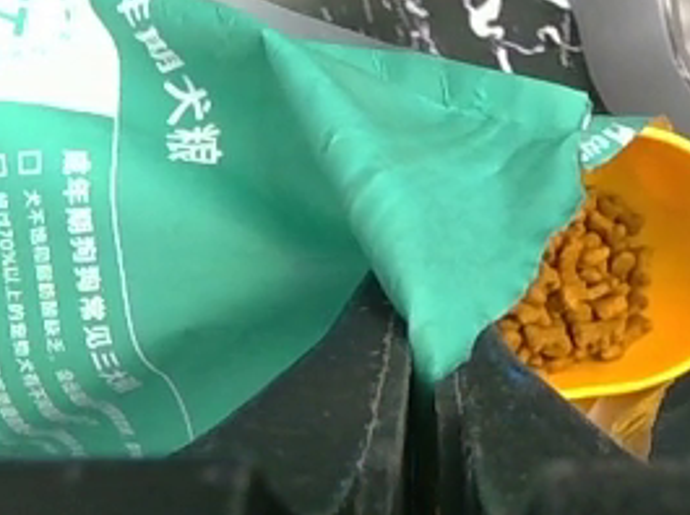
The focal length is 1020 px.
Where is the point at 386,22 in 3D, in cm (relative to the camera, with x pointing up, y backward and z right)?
(10.9, -46.4, 2.0)

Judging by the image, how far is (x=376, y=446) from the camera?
83 millimetres

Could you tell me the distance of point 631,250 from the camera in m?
0.239

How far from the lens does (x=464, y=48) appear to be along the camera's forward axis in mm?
479

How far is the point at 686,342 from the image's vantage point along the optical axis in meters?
0.225

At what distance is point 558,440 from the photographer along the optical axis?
0.083 meters

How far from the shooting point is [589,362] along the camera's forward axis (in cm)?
23.1

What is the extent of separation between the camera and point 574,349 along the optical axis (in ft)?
0.754

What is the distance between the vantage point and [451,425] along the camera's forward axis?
8.9 centimetres

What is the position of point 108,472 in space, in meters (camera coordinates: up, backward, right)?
(-0.007, -0.035, -0.008)

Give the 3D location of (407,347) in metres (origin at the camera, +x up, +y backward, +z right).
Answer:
(-0.009, -0.109, 0.007)

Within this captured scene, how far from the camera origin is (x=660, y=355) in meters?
0.226
